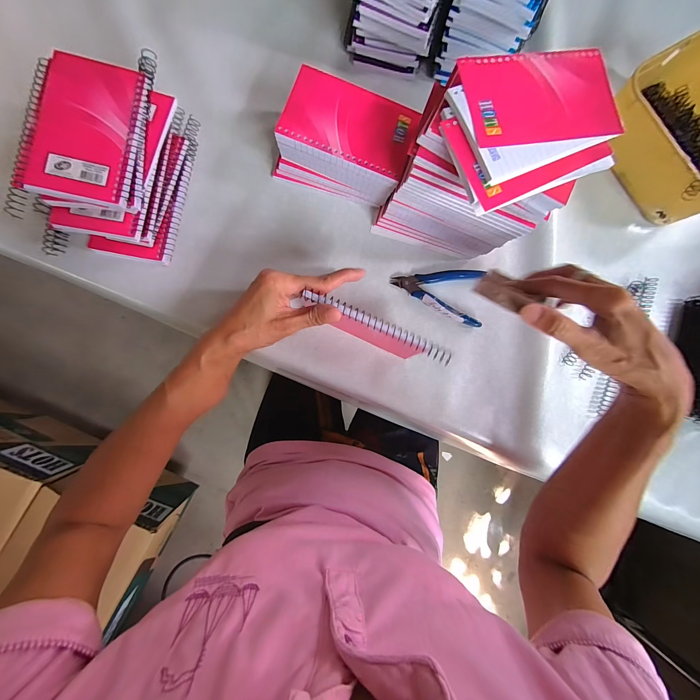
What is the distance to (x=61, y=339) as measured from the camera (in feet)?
3.556

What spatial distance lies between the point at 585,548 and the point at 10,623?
17.40 inches

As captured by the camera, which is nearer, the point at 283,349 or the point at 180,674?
the point at 180,674

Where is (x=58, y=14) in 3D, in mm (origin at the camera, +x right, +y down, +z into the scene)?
(-358, -412, 361)

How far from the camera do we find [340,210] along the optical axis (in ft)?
1.189

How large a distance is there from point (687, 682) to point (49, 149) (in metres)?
1.724

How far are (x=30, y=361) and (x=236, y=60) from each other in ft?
4.379

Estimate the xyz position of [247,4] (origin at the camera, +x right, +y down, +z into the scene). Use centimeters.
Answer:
(-13.3, -44.8, 38.1)

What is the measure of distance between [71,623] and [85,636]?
0.040 ft

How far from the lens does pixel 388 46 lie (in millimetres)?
359

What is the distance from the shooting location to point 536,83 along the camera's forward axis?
0.786 ft

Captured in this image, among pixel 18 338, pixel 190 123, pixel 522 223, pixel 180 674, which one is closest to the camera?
pixel 180 674

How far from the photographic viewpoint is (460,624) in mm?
210

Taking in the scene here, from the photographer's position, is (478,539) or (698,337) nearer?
(698,337)

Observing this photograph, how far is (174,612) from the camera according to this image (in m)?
0.187

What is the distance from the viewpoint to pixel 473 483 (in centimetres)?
121.8

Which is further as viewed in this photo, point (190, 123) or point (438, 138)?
point (190, 123)

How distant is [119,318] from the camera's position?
111.3 centimetres

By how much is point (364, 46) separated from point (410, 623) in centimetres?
58.9

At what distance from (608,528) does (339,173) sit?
1.443 ft

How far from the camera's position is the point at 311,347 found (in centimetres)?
34.2

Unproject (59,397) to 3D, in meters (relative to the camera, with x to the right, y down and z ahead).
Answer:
(-1.109, 0.182, 1.123)

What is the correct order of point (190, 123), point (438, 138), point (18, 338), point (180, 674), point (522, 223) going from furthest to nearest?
point (18, 338), point (190, 123), point (522, 223), point (438, 138), point (180, 674)
